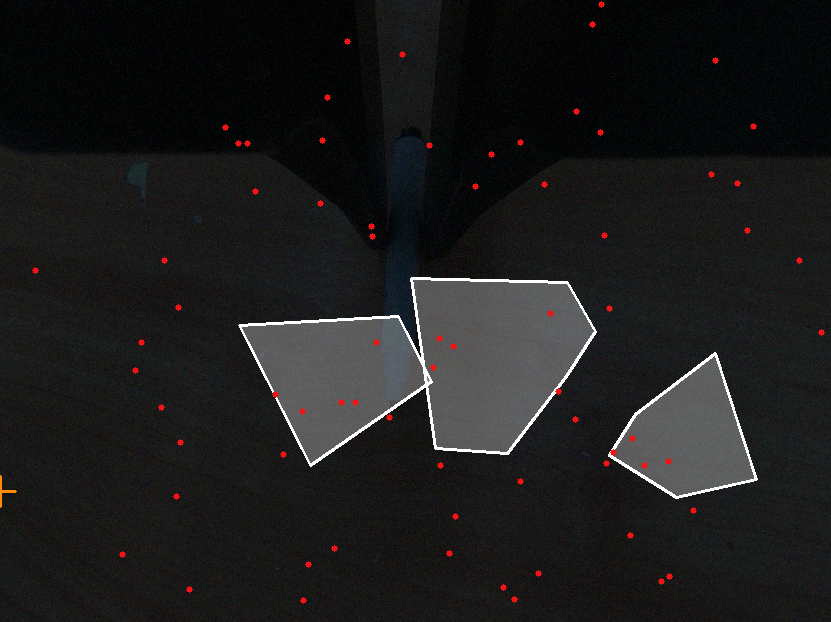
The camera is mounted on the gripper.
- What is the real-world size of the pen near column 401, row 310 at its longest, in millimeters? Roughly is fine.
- 87 mm
